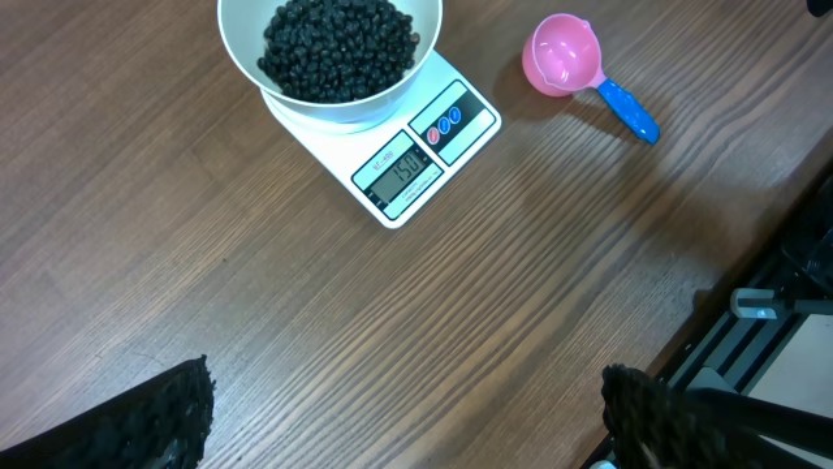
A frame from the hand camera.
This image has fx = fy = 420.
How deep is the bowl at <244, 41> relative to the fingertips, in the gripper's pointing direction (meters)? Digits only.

0.295

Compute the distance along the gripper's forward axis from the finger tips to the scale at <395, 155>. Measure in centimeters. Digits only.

30.2

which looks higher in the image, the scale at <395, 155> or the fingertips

The scale at <395, 155>

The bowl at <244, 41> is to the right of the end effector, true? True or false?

False

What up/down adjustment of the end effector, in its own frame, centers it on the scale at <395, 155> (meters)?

down 0.031

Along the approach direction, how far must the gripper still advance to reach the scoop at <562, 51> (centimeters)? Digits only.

38.3

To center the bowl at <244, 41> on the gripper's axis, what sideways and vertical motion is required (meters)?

left 0.138 / up 0.064

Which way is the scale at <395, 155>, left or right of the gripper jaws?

left

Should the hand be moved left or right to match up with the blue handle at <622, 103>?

right

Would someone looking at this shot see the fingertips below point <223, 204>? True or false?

True

